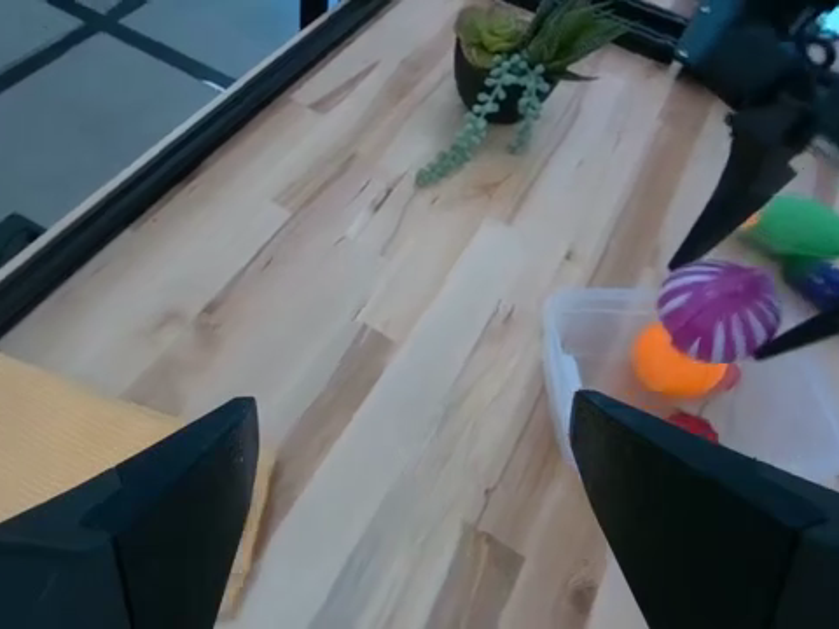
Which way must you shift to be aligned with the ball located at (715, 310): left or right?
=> right
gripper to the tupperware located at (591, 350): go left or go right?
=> right
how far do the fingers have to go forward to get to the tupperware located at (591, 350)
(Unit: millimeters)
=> 277mm
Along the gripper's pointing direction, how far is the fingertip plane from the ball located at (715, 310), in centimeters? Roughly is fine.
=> 16cm
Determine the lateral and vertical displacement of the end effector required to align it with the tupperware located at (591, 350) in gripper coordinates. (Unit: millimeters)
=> 155mm to the right, 102mm down
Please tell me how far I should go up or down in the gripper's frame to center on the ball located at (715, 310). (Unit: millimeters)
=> 31mm down
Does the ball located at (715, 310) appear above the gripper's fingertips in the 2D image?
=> yes
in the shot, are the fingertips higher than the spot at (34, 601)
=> yes
